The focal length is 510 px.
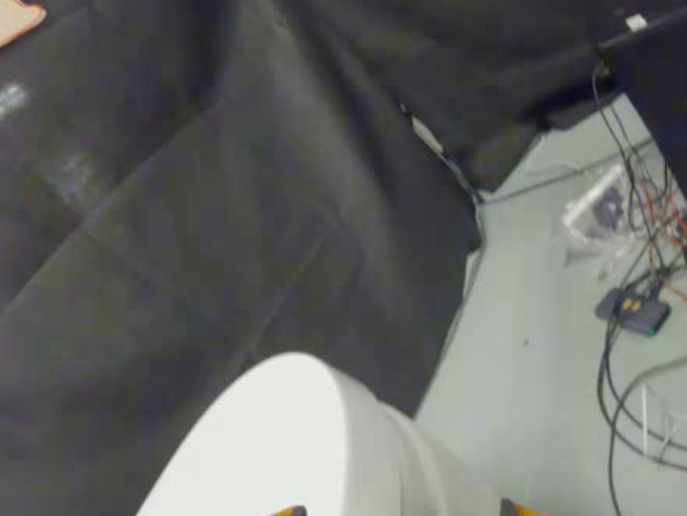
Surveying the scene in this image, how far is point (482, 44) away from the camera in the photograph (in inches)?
44.25

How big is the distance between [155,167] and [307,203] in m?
0.292

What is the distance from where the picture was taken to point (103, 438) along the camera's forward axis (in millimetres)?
637

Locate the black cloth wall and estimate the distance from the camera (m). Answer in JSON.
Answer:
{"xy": [56, 251], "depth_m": 0.675}

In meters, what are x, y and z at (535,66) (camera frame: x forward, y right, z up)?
(1.123, 0.451, 0.561)

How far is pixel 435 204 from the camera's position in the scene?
3.665ft

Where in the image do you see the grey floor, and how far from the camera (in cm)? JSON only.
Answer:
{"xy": [524, 392], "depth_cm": 67.0}

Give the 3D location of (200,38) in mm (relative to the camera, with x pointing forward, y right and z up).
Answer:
(894, -291, 499)

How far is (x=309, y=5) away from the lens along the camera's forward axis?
1.108 meters

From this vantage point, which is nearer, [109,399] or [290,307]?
[109,399]

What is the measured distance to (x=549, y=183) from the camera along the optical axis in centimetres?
108.8

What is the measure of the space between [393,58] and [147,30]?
0.600m

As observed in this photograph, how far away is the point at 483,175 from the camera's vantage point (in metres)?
1.262

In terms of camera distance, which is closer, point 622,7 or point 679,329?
point 679,329

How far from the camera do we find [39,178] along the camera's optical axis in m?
0.675

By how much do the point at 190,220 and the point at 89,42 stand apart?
43.0 centimetres

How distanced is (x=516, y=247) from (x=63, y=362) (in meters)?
0.855

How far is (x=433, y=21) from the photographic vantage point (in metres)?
1.113

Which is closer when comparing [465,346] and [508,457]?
[508,457]
